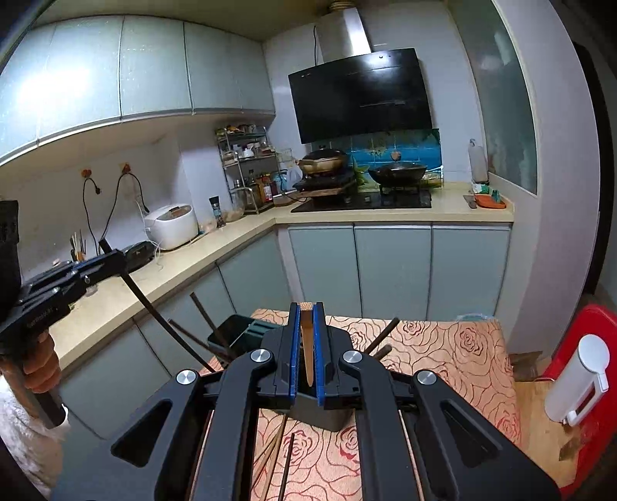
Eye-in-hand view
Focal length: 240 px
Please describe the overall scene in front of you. You are looking at a kitchen with pale blue-grey cabinets and a beige counter that runs along the left and back walls. Pans sit on a black cooktop beneath a dark range hood, and a white appliance stands on the left part of the counter. In the foreground, black gripper jaws reach over a table with a rose-patterned cover and a dark container.
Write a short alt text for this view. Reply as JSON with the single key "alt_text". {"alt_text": "Wide-angle view of a kitchen with pale blue-grey cabinets, seen past black gripper jaws above a table with a rose-patterned cover."}
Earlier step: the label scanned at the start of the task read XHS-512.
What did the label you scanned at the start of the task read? The label read XHS-512.
What's the range from the camera to the beige counter located at x=385, y=218 in meters? No need to be exact. about 1.01 metres
Please give distance of point x=392, y=58 from the beige counter located at x=385, y=218. Measure in meters. No need to be exact. about 0.98 metres
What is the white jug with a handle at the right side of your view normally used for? It is normally used for holding and pouring liquids such as water.
